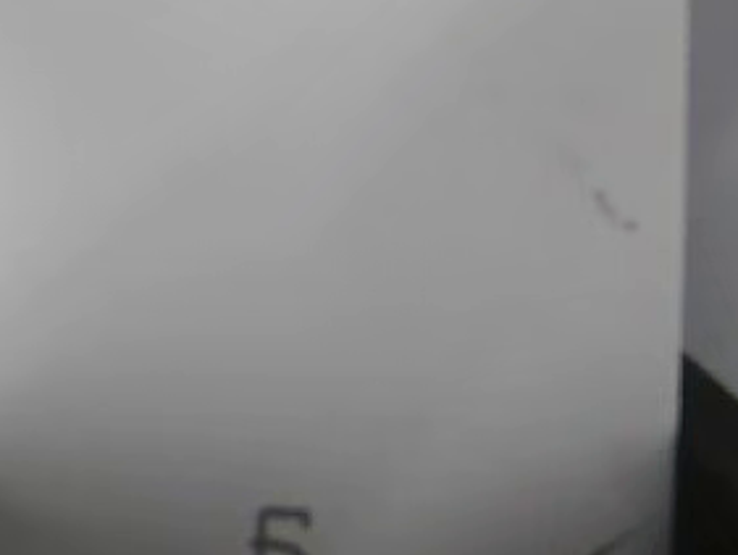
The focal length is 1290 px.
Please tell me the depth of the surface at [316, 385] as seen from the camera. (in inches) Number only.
3.9

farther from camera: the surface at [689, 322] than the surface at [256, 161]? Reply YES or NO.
YES

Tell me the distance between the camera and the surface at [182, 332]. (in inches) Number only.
3.9

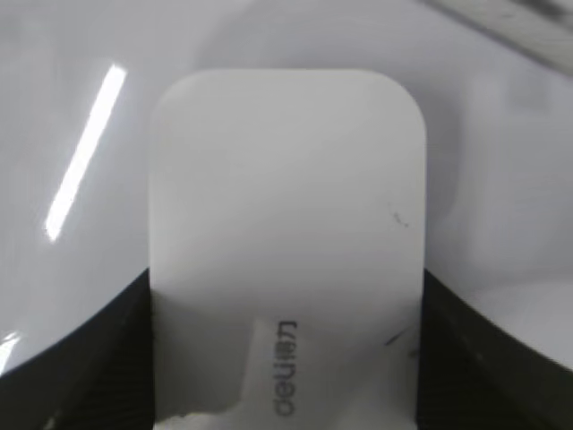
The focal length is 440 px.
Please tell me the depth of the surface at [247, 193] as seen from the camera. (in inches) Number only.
3.8

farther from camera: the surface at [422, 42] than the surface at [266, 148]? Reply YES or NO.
YES

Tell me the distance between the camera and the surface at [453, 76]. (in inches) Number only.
4.7

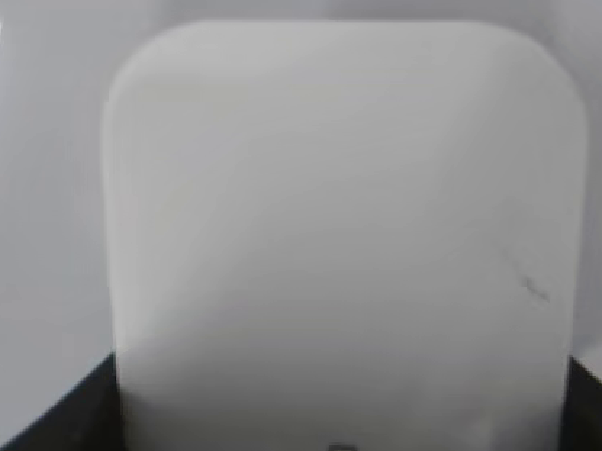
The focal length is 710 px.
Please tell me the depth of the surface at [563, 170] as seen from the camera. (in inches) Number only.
3.6

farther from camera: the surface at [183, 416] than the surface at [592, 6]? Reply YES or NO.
NO

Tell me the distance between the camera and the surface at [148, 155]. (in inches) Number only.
3.7

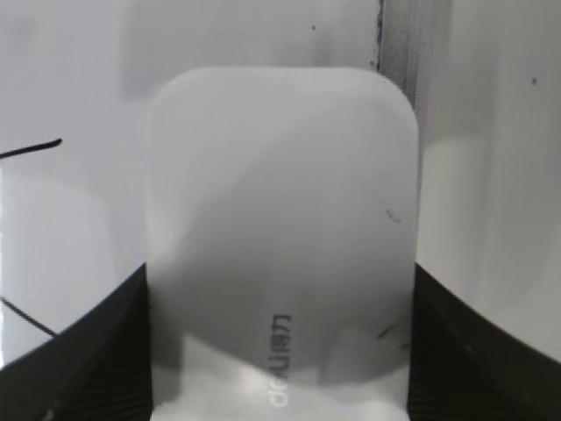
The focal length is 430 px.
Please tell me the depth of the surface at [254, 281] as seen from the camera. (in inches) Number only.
3.8

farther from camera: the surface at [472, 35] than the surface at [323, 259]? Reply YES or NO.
YES

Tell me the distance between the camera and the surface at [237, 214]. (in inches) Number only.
3.8

